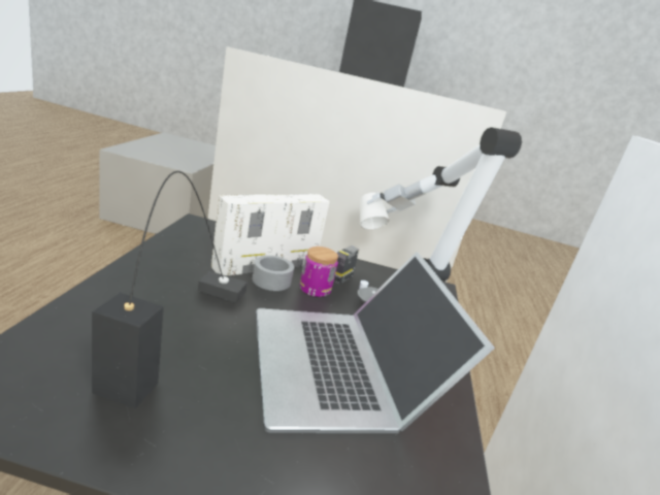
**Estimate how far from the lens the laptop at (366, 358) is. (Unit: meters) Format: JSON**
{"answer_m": 0.942}

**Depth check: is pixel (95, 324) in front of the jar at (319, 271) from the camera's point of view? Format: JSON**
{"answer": true}

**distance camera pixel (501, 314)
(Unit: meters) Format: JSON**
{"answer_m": 2.728}

